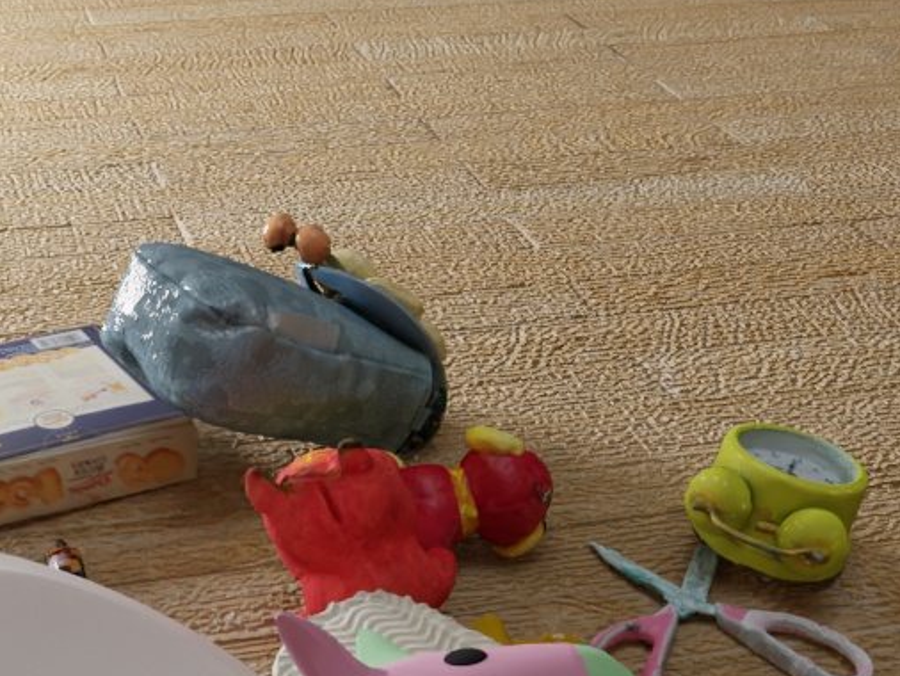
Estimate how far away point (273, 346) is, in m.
0.845
